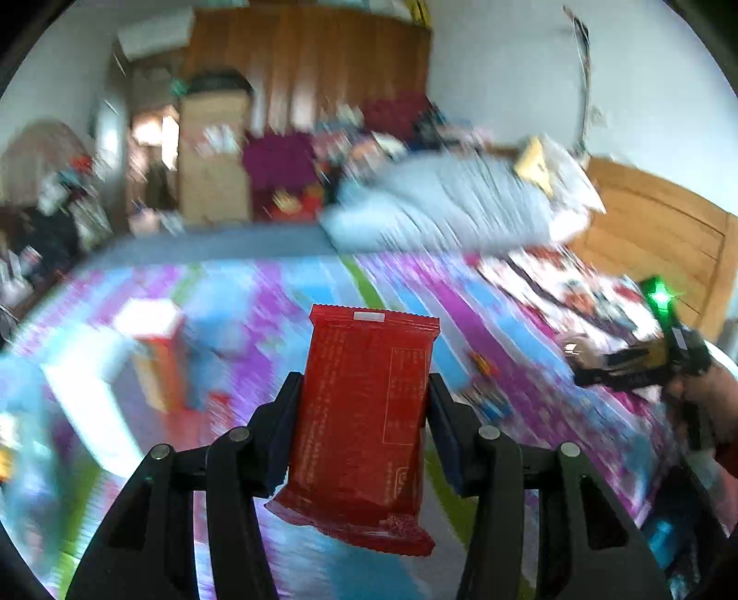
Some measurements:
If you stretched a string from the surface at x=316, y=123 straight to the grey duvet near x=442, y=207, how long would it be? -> 1398 millimeters
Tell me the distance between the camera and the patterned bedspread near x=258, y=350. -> 453 millimeters
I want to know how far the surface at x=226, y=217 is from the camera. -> 1471 millimeters
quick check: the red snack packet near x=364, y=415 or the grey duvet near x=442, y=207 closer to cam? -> the red snack packet
